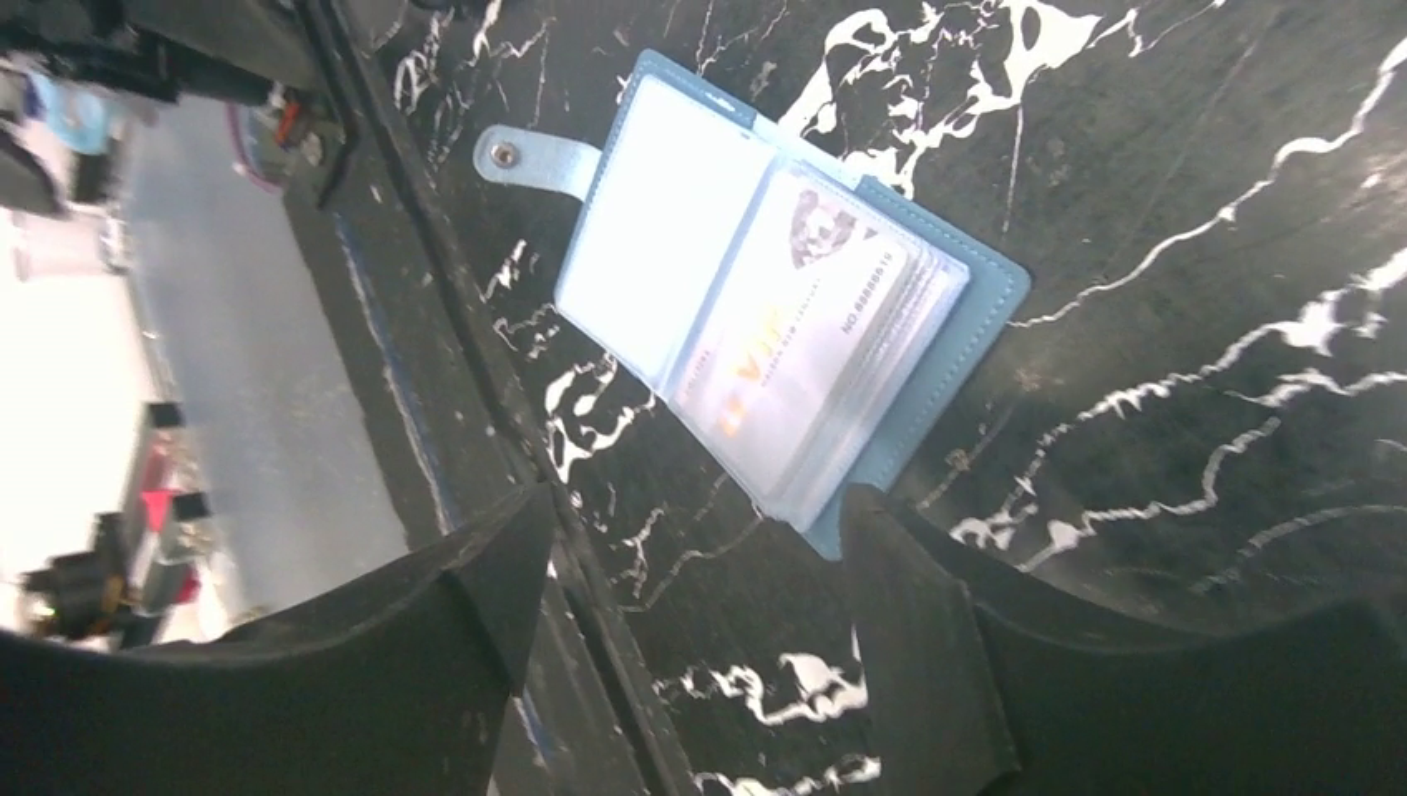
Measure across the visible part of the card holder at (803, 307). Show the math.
Real size ~ 9.8 cm
Edge pixels: (639, 377), (805, 142)
Size in the image = sqrt((805 - 639)**2 + (377 - 142)**2) = 288 px
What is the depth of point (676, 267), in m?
0.244
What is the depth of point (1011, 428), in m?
0.188
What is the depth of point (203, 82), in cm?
42.5
